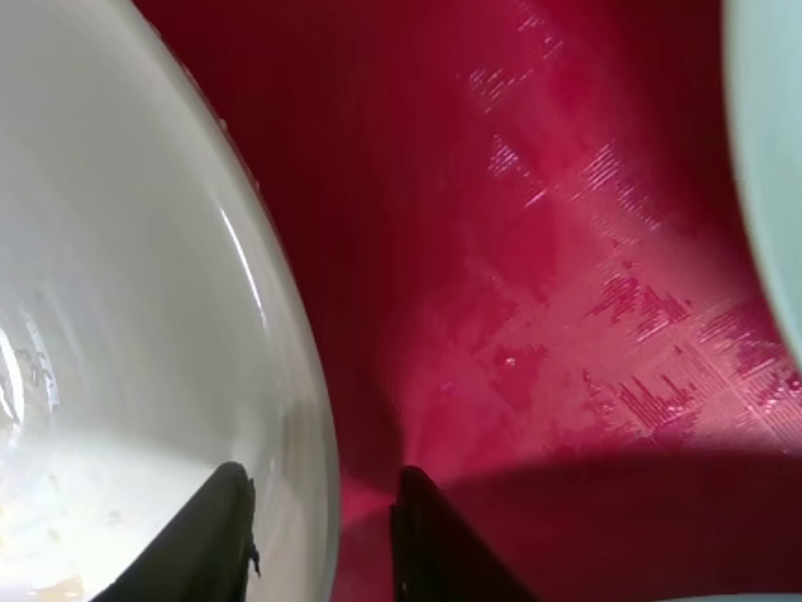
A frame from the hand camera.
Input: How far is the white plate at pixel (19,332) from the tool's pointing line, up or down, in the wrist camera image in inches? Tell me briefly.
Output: The white plate at pixel (19,332) is 0.8 inches up.
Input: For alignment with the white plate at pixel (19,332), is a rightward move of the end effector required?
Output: No
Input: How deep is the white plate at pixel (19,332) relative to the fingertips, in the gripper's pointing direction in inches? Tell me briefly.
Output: I'd say 0.6 inches.
